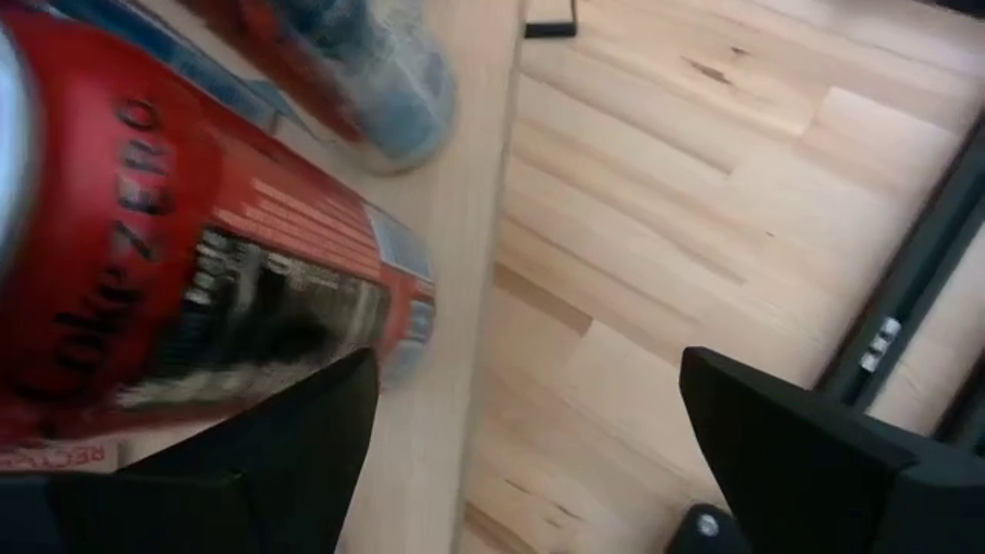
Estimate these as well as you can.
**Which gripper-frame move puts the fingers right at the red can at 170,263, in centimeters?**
Approximately 5.6 cm to the left, 3.3 cm up and 2.9 cm back.

